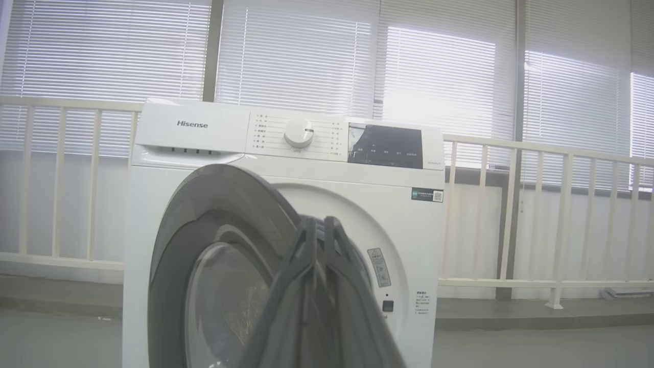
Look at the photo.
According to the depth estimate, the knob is 46.8 centimeters from the camera.
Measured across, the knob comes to 5.3 centimeters.
